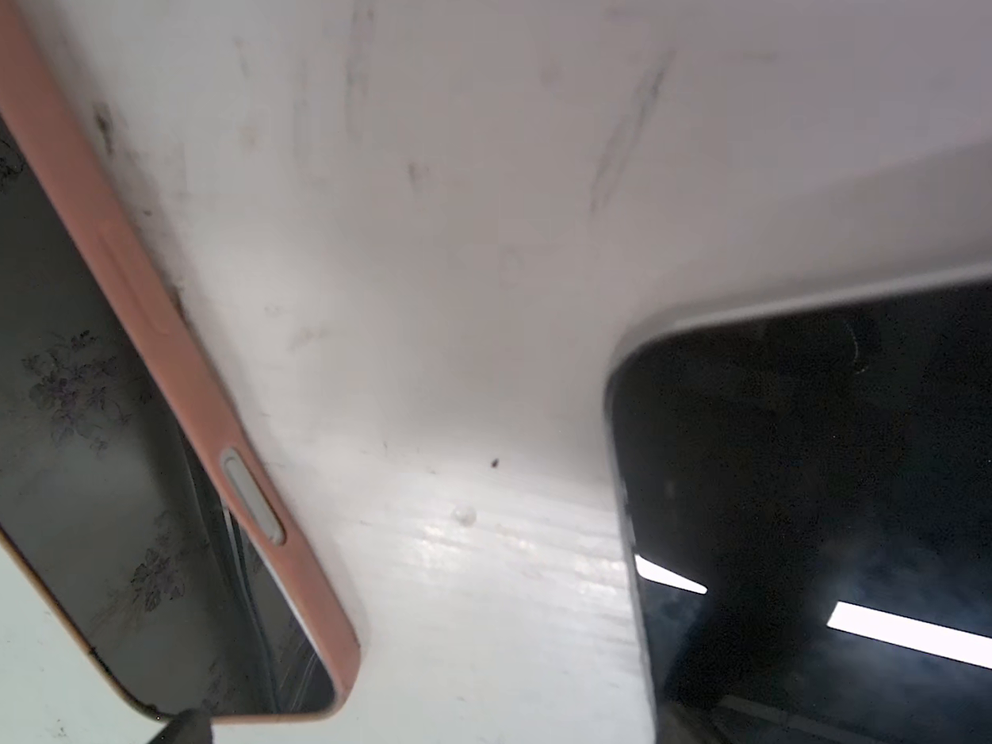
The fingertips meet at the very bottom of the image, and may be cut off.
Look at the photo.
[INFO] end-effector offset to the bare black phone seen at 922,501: Right: 6.0 cm, up: 5.1 cm, back: 0.6 cm.
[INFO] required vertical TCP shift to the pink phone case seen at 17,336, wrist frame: Up: 5.9 cm.
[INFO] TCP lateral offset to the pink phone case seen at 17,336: Left: 7.7 cm.
